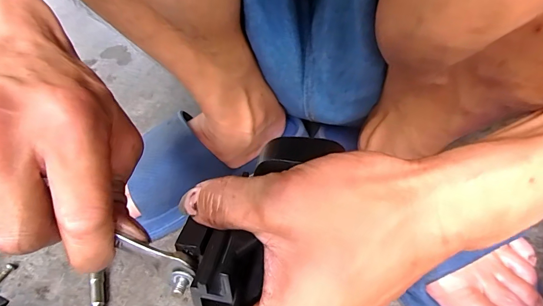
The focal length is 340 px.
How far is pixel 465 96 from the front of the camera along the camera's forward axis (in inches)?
7.92

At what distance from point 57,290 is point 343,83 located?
1.106 feet

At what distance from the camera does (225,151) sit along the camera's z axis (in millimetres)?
366

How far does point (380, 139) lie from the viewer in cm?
30.9

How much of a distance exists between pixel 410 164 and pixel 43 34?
196mm

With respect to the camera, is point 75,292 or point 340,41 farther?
point 75,292

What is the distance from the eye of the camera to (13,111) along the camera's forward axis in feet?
0.402

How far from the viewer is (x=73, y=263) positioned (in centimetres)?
14.4

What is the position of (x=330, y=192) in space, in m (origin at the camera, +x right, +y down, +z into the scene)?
(0.022, 0.015, 0.135)

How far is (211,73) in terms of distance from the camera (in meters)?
0.300

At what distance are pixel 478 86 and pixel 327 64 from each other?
0.111 m

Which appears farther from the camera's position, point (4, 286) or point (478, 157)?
point (4, 286)

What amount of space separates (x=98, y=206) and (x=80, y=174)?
15 mm

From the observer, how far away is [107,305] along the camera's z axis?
307 millimetres

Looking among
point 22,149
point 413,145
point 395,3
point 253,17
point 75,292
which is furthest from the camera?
point 75,292

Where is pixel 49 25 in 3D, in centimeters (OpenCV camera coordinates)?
(-12.7, -7.3, 18.9)

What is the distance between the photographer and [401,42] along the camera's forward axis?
0.165m

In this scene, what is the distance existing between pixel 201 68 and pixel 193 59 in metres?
0.013

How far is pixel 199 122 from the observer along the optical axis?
0.374 m

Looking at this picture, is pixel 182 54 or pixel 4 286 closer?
pixel 182 54

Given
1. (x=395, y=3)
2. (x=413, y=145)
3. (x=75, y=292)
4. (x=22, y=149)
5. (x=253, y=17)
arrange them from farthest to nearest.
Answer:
(x=75, y=292) > (x=413, y=145) > (x=253, y=17) > (x=395, y=3) > (x=22, y=149)

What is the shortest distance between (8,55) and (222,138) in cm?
21.5

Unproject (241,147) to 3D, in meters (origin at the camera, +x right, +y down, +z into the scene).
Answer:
(-0.033, -0.006, 0.366)
